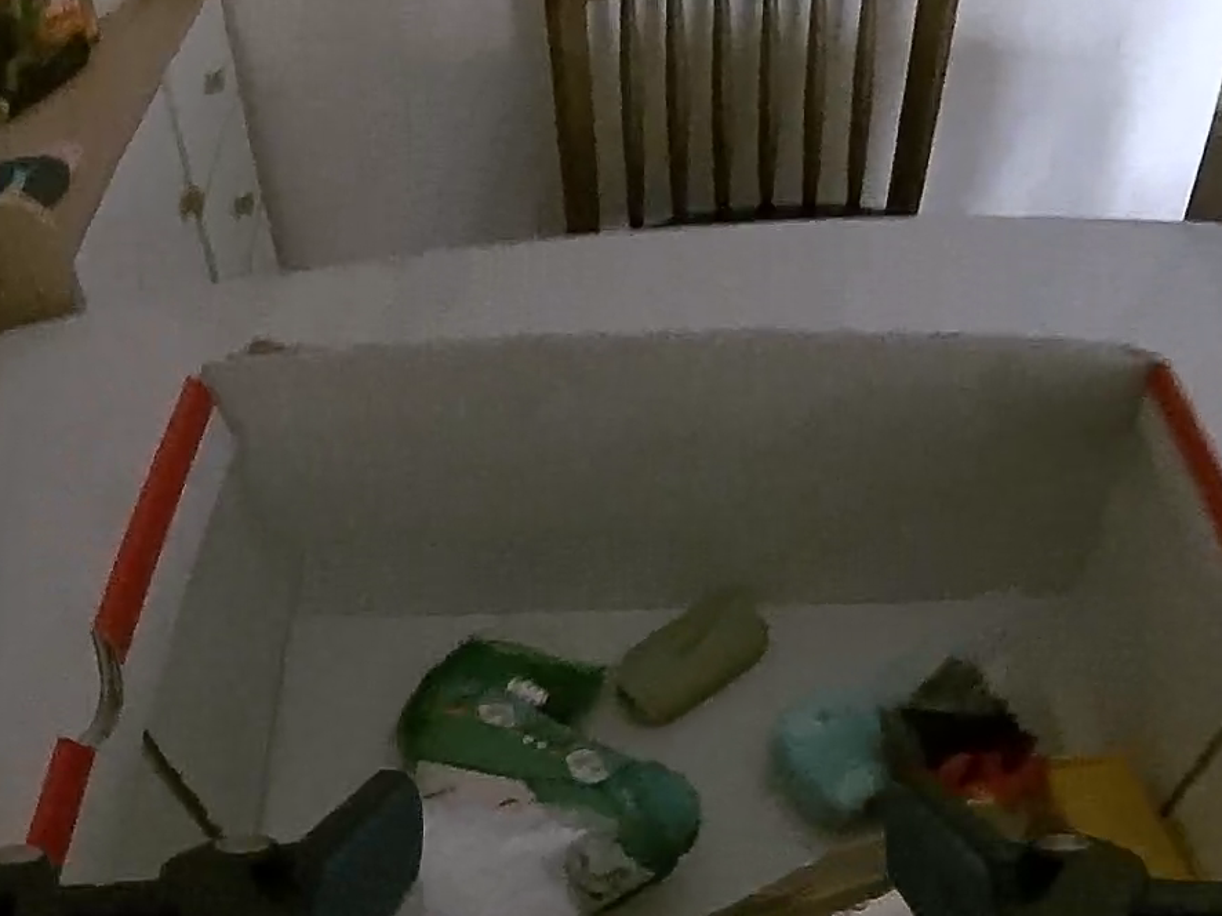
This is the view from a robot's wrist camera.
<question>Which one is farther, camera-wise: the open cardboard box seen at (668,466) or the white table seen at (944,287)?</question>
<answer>I'd go with the white table.</answer>
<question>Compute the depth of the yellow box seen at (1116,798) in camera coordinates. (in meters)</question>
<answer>Looks like 0.251 meters.</answer>
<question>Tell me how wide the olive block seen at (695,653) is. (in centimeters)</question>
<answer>Around 2.7 centimeters, I'd say.</answer>
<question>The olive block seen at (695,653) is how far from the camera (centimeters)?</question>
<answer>That's 31.2 centimeters.</answer>
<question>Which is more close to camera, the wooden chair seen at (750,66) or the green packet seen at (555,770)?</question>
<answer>The green packet, I think.</answer>
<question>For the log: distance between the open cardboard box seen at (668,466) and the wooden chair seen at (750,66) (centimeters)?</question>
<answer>87.8 centimeters or so.</answer>
